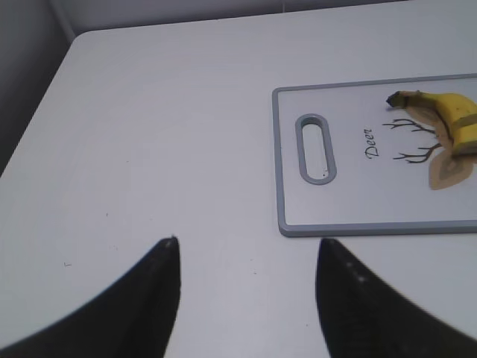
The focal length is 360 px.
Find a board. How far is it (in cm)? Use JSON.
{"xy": [390, 179], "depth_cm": 39.4}
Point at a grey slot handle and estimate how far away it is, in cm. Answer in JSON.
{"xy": [305, 119], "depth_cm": 46.6}
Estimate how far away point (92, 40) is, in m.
0.664
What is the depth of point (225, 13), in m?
0.675
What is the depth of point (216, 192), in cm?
41.5
